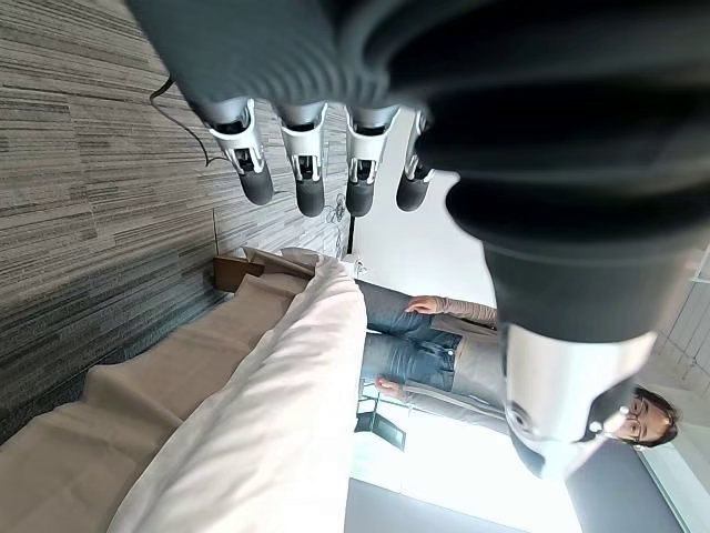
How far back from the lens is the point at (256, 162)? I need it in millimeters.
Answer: The distance between the lens and the point at (256, 162) is 142mm.
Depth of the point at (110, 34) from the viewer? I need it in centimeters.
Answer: The range from the camera to the point at (110, 34) is 63.7cm.
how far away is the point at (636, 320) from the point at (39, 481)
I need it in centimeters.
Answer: The distance from the point at (39, 481) to the point at (636, 320) is 54.6cm.
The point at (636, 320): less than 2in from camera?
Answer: No
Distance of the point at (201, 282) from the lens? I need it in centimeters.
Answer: The point at (201, 282) sits 102.6cm from the camera.
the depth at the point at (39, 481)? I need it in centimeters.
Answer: The camera is separated from the point at (39, 481) by 37.1cm.
